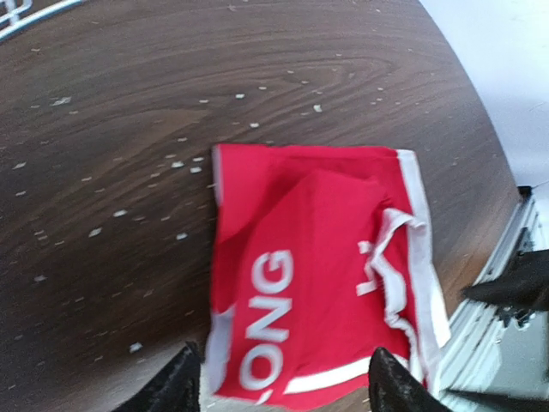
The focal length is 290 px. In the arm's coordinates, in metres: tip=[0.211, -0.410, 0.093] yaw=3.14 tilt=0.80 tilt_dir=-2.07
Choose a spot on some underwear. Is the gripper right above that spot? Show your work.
Underwear: pixel (324, 278)
Where the gripper would land: (249, 342)
Gap right in the picture ≈ 0.047 m
Gap up in the picture ≈ 0.031 m
Picture right, in the arm's axes = (cos(yaw), sin(yaw)) = (cos(3.14), sin(3.14)) = (-1.000, 0.002)
Picture up, in the arm's axes = (-sin(yaw), cos(yaw)) = (-0.002, -1.000)
Move = gap right · picture right + gap up · picture up = 0.047 · (-1.000, 0.002) + 0.031 · (-0.002, -1.000) = (-0.047, -0.031) m
Target = tip + move = (0.211, -0.410) + (-0.047, -0.031) = (0.164, -0.441) m
Length of the move = √((-0.047)² + (-0.031)²) = 0.056 m
Lined up (within 0.02 m)? 0.056 ≥ 0.02, so no
